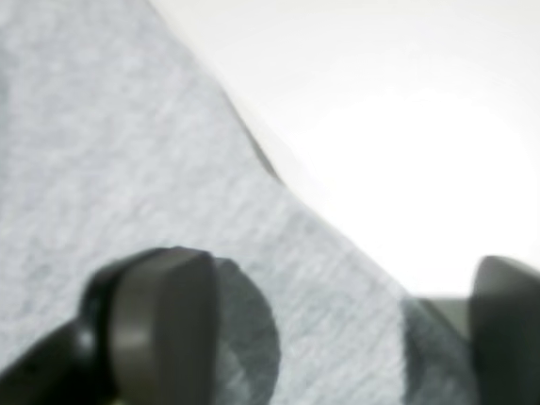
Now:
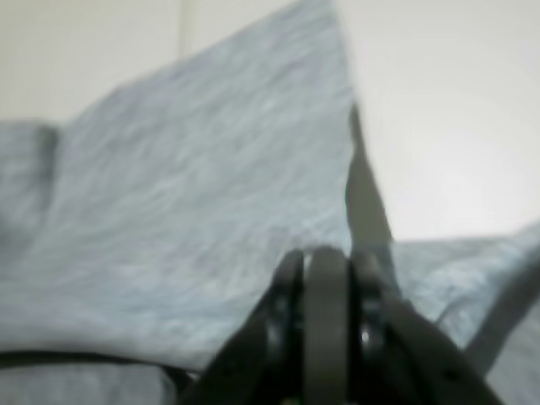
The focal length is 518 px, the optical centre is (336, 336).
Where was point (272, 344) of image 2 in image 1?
on the gripper
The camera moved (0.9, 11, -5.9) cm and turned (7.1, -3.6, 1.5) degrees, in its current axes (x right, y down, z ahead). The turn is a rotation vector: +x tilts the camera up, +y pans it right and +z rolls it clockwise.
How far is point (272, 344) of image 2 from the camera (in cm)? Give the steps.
In image 1: it moves with the camera, so can't triangulate
Depth by eye ≈ 9.2 cm
